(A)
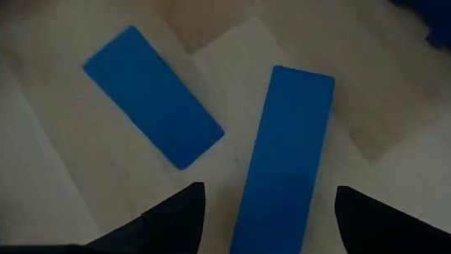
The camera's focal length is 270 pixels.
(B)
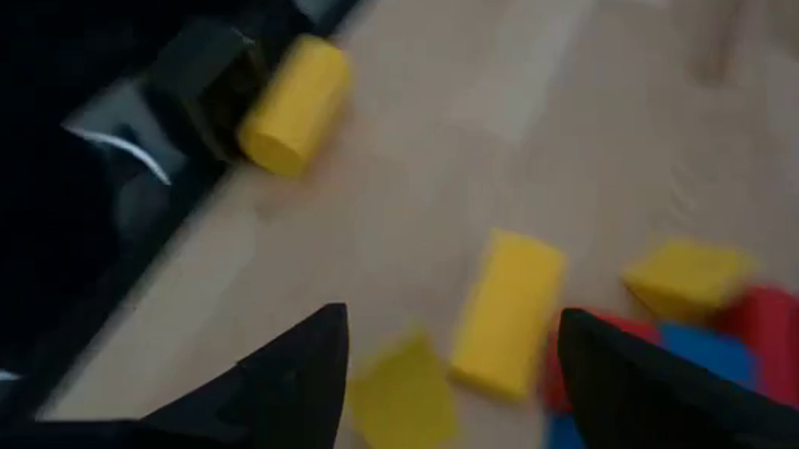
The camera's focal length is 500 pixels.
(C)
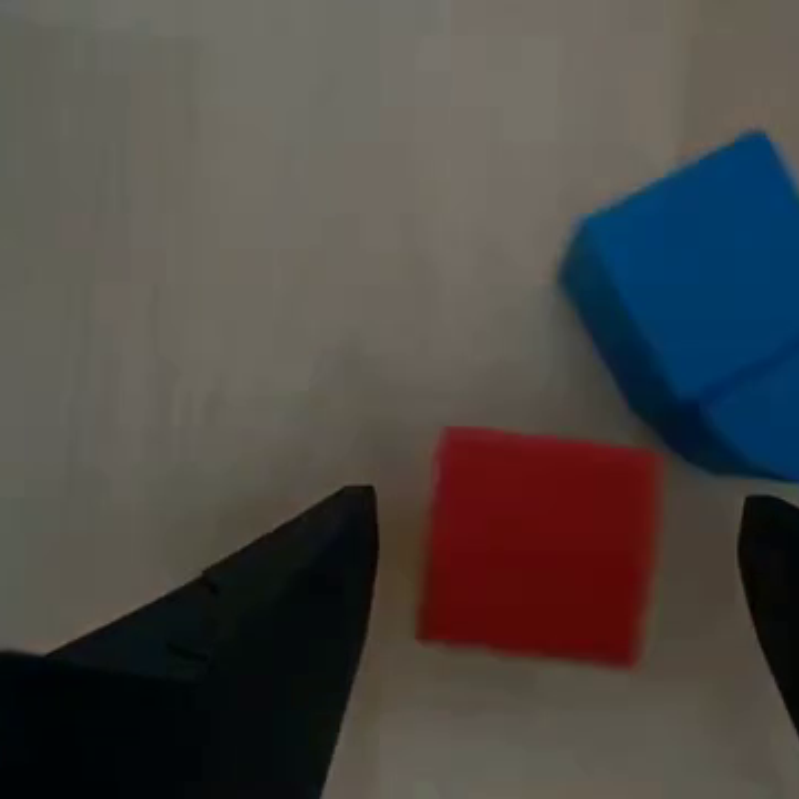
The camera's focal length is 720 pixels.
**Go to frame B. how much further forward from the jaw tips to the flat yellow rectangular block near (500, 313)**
6.7 cm

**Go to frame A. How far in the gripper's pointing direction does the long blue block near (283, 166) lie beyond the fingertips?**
1.1 cm

